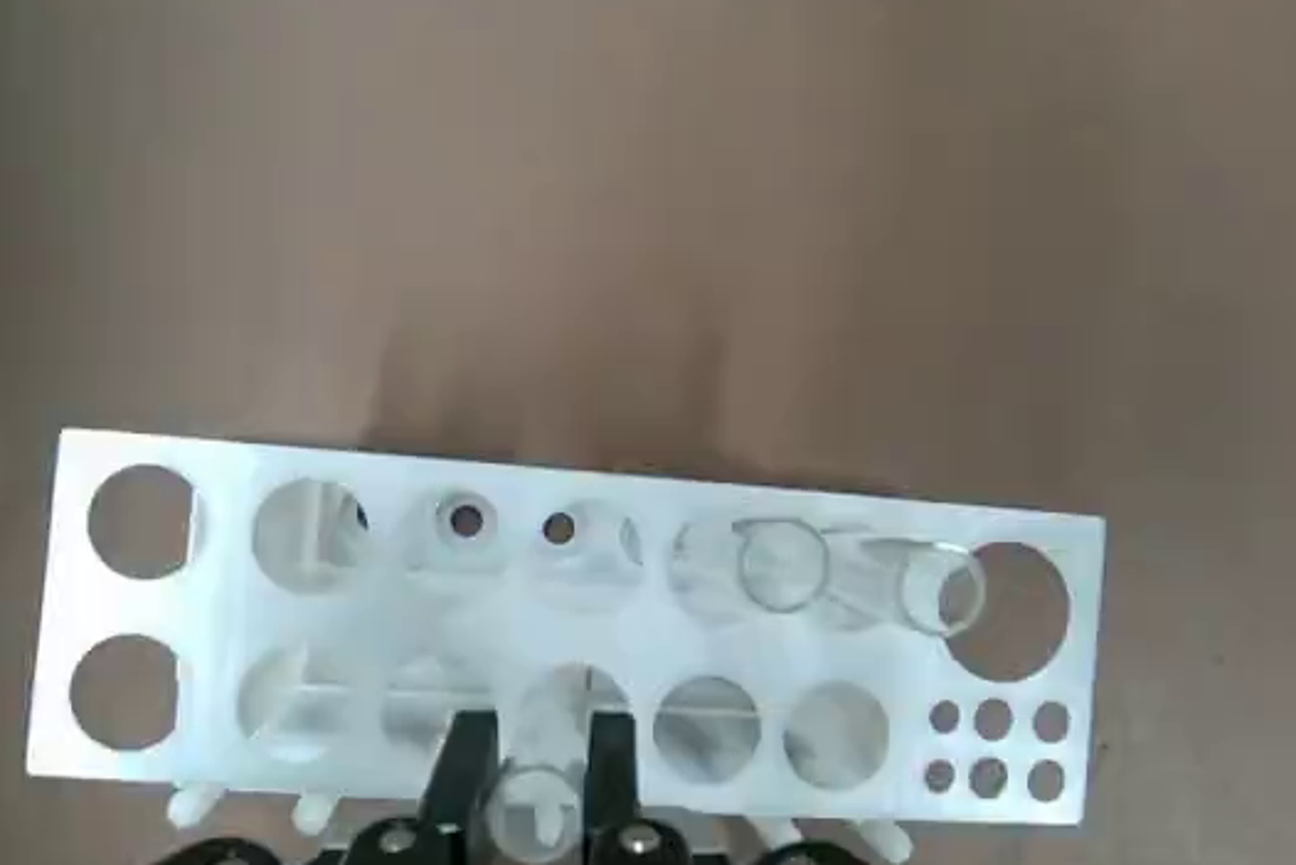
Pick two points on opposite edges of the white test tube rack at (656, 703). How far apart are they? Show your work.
True size ≈ 22.1 cm
Edge pixels: (41, 619), (1090, 703)
Size in the image = √((1090 - 41)² + (703 - 619)²) = 1052 px
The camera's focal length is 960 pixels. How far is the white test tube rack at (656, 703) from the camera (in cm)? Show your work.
Distance = focal length · true size / size in the image = 960 · 22.1 / 1052 = 20.2 cm
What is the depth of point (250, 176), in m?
0.283
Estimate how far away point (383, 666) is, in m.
0.192
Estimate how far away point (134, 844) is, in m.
0.275
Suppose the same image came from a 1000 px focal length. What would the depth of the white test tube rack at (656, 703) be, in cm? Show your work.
Distance = focal length · true size / size in the image = 1000 · 22.1 / 1052 = 21.0 cm
